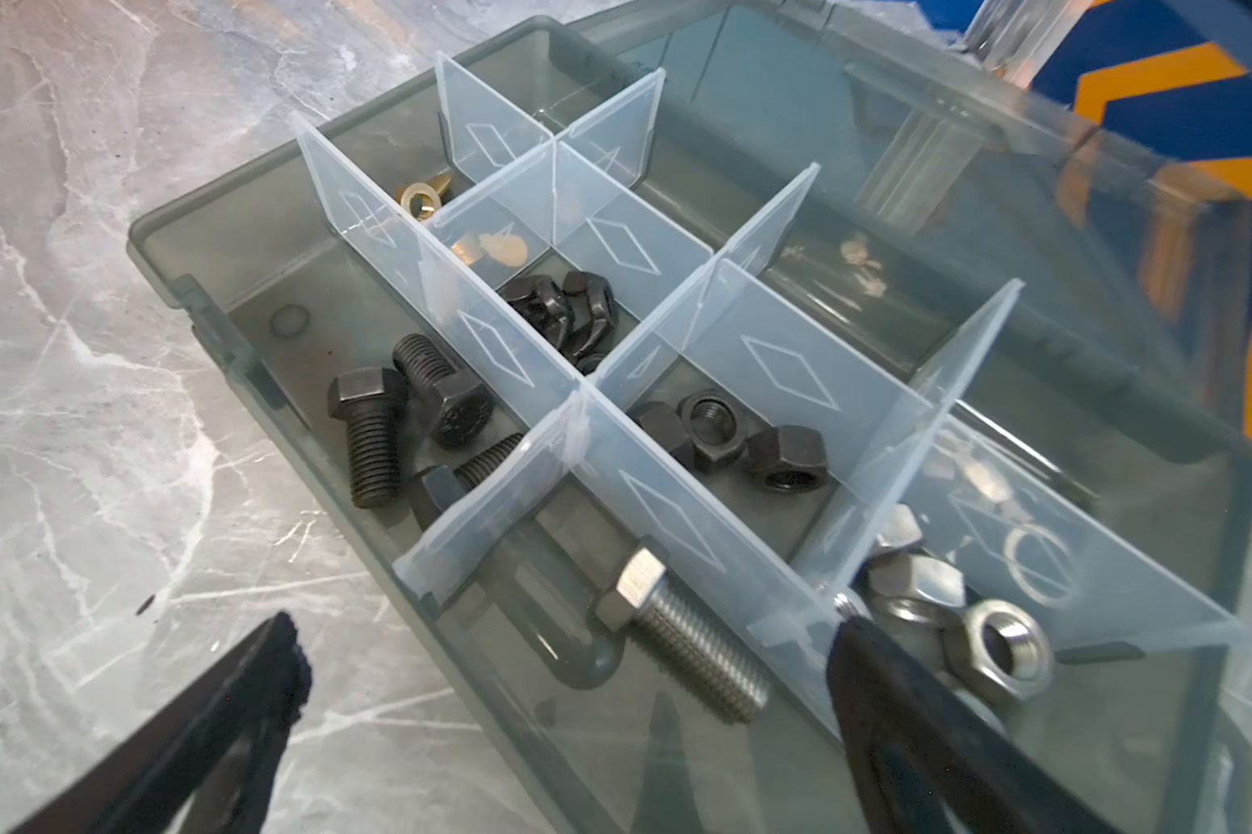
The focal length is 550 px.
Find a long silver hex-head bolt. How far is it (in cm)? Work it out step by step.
Pixel: (702, 654)
Edge pixels: (616, 577), (761, 710)
Apparent size = sqrt((761 - 616)^2 + (710 - 577)^2) = 197 px
True size: about 5.0 cm
Depth = focal length * true size / apparent size = 550 * 5.0 / 197 = 14.0 cm
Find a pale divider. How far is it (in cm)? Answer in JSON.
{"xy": [492, 133], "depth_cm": 22.6}
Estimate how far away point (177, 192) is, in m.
0.258
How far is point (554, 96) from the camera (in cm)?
28.4
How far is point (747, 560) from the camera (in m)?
0.129
